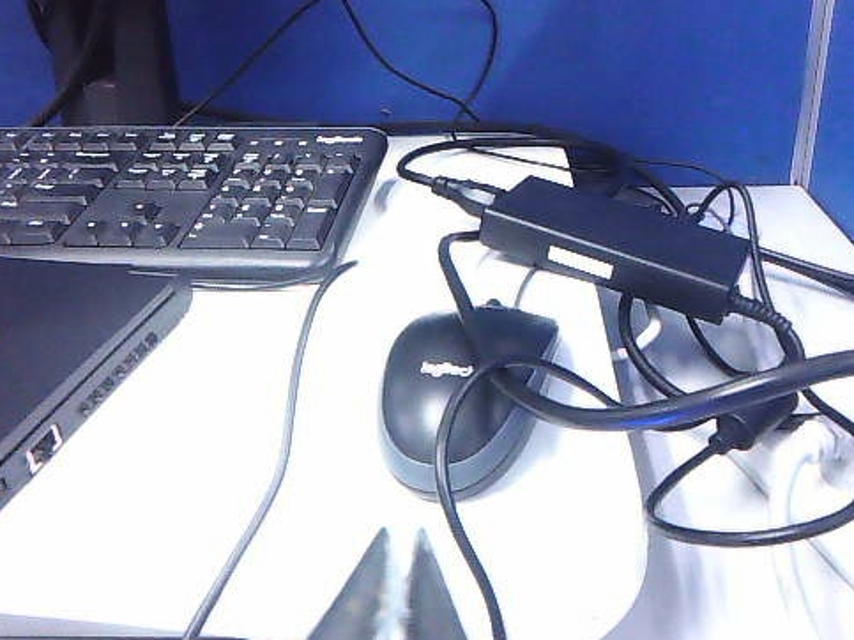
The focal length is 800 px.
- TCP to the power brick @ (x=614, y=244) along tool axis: 27.9 cm
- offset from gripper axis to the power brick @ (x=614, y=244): right: 7.3 cm, then down: 13.9 cm
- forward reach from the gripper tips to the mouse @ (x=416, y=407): 13.8 cm
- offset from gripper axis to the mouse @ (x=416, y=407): left: 1.4 cm, then down: 11.5 cm
